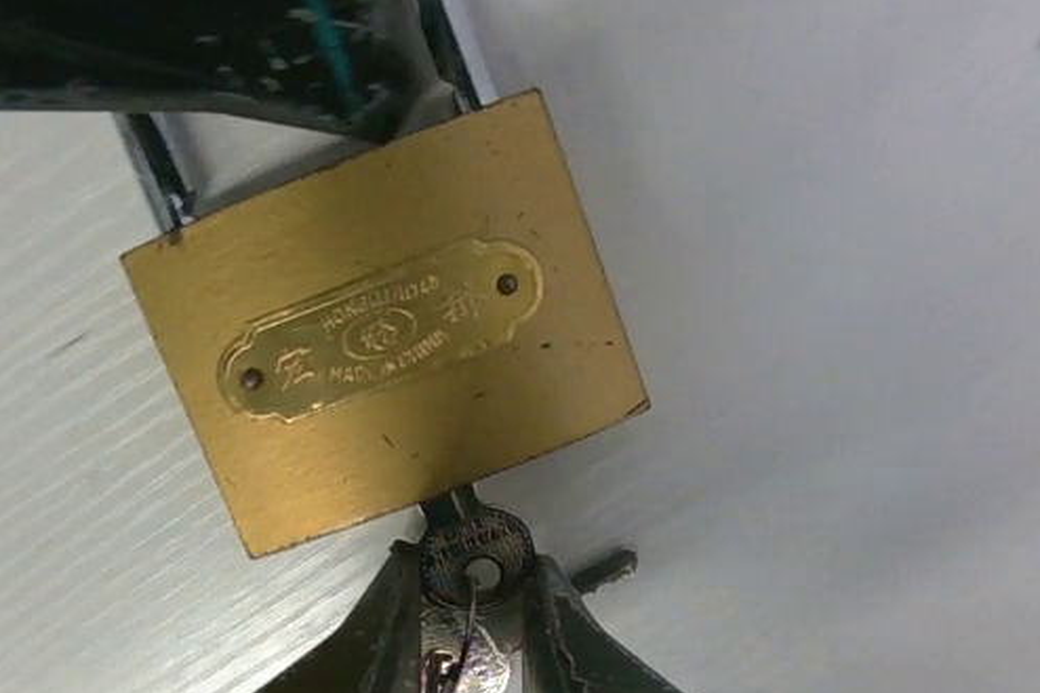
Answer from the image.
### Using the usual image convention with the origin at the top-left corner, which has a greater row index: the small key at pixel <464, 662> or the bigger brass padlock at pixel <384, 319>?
The small key.

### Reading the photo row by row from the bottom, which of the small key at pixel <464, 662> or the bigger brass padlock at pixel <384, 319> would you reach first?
The small key.

